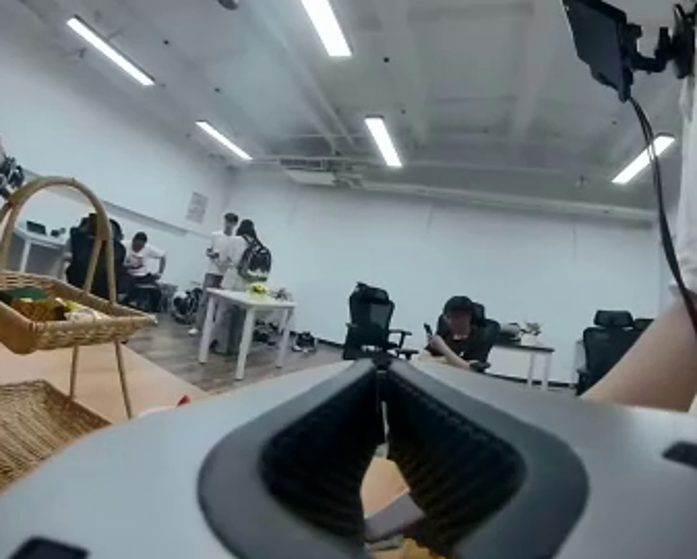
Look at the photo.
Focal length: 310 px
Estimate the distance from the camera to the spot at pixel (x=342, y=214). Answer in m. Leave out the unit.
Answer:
5.50
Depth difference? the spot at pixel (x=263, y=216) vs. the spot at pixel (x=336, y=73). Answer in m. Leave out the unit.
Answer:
2.38
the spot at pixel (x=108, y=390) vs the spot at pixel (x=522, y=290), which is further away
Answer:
spot at pixel (x=522, y=290)
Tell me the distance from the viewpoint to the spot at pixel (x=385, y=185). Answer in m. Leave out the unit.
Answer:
5.12
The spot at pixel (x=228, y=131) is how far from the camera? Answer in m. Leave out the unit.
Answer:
4.92
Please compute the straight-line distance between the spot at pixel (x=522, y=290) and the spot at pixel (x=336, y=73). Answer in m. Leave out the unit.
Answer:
4.26
